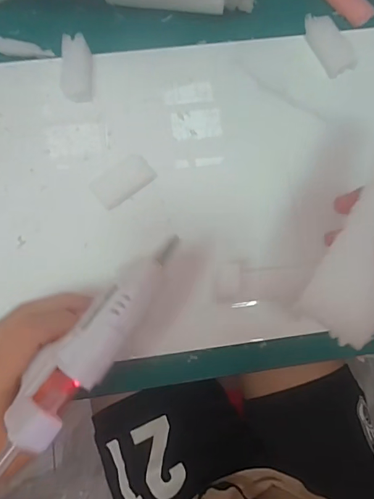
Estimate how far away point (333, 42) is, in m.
0.400
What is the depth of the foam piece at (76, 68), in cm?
39.5
